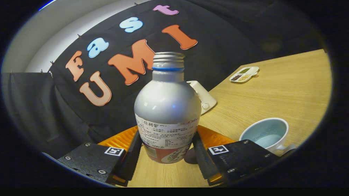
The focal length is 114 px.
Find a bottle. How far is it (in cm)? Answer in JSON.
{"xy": [167, 108], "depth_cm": 8.5}
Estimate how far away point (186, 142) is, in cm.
10.2
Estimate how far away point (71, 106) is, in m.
0.854
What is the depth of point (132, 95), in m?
0.826
